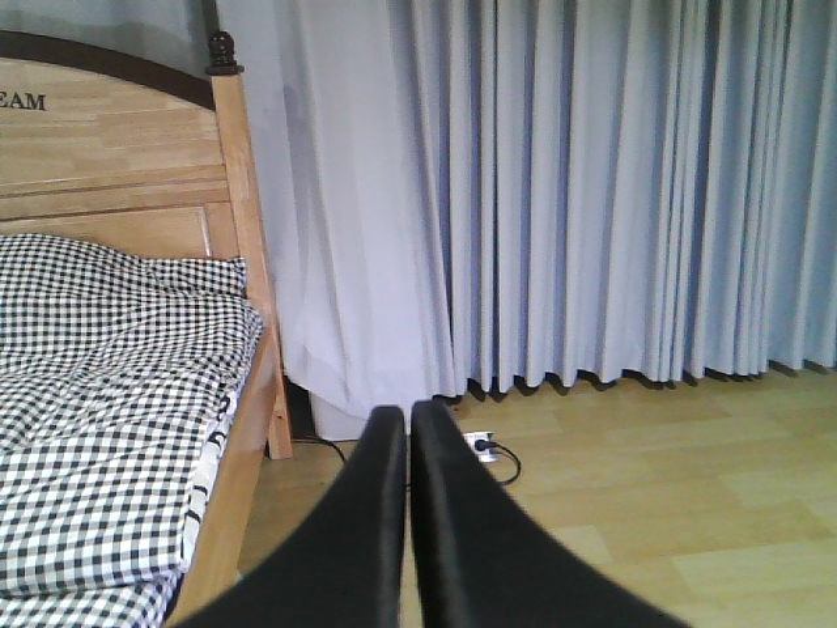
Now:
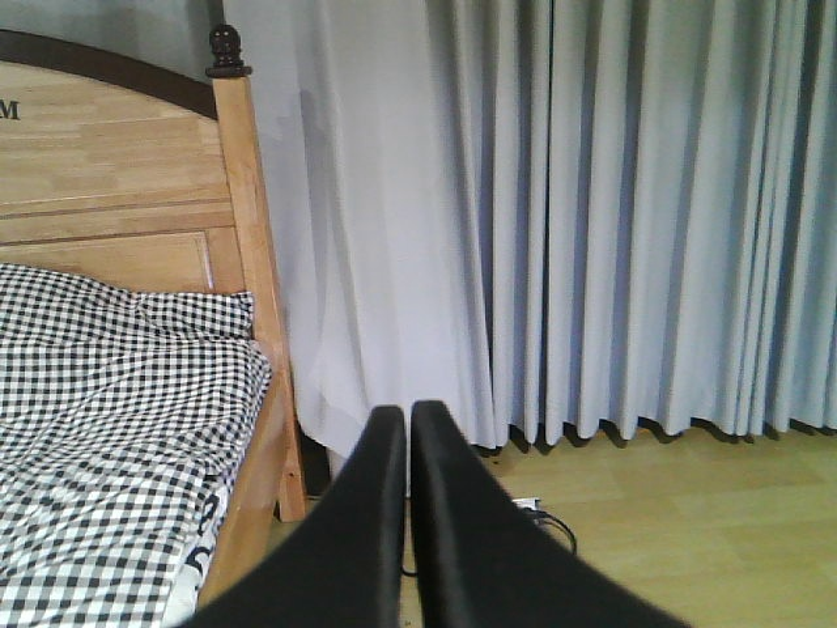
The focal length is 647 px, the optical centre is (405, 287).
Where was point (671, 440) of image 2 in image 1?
[606, 387]
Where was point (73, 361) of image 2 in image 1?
[99, 310]
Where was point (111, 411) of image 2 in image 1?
[134, 347]
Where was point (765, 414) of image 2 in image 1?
[684, 364]
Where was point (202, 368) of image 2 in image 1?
[206, 316]
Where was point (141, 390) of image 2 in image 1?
[157, 332]
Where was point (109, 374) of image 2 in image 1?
[129, 321]
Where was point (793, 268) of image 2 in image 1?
[702, 237]
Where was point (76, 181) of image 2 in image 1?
[94, 162]
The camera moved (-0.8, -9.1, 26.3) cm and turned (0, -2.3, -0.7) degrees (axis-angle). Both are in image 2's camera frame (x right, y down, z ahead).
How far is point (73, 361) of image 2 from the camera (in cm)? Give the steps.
In image 1: (99, 310)
Lens distortion: small
With the camera's turn undone = (99, 310) rotated by (0, 2.3, 0.7) degrees = (130, 306)
Parallax in x = 130 - 73 = 57 px
Pixels from centre = 130 - 405 = -275 px
Depth = (focal length · move right - pixels from centre · move ahead) / parallax = (647 · (-0.8) - (-275) · 26.3) / 57 = (-517.6 - (-7232.5)) / 57 = 6714.9 / 57 = 117.8 cm
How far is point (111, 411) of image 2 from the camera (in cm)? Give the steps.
In image 1: (134, 347)
Lens distortion: small
With the camera's turn undone = (134, 347) rotated by (0, 2.3, 0.7) degrees = (163, 343)
Parallax in y = 343 - 411 = -68 px
Pixels from centre = 343 - 287 = 56 px
Depth = (focal length · move down - pixels from centre · move ahead) / parallax = (647 · (-9.1) - 56 · 26.3) / (-68) = (-5887.7 - 1472.8) / (-68) = -7360.5 / (-68) = 108.2 cm
